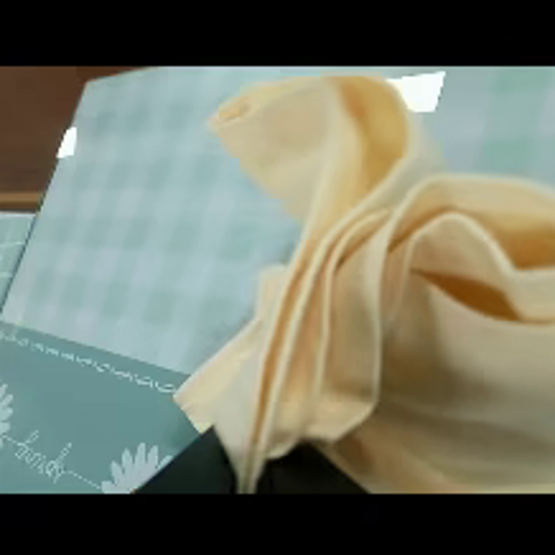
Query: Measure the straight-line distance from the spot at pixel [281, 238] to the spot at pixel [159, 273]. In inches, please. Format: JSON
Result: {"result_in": 6.2}
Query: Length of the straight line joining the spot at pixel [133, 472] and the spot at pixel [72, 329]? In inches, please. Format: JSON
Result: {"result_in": 8.6}
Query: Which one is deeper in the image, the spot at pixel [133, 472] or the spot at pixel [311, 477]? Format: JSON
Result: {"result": "spot at pixel [133, 472]"}
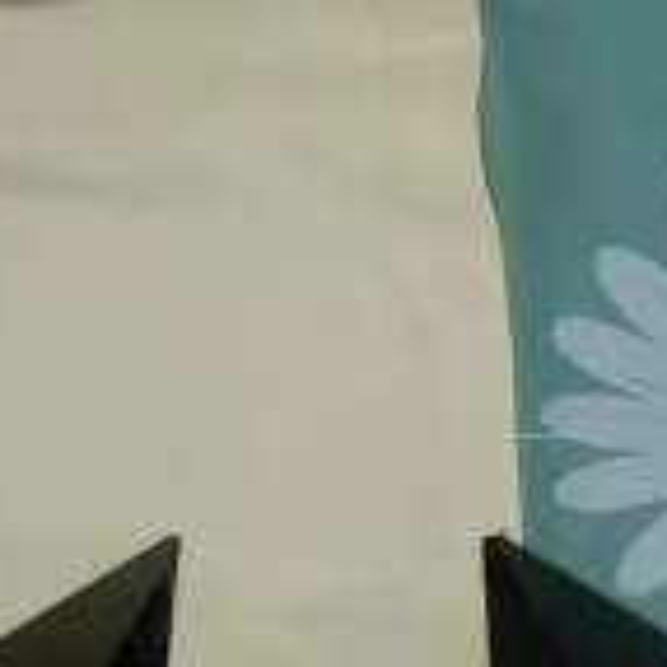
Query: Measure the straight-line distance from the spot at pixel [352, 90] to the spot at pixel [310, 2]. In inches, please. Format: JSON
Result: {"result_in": 0.9}
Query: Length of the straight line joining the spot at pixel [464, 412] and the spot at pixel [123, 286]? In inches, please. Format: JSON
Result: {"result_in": 3.9}
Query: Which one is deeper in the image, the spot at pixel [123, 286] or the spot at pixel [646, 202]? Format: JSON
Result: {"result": "spot at pixel [123, 286]"}
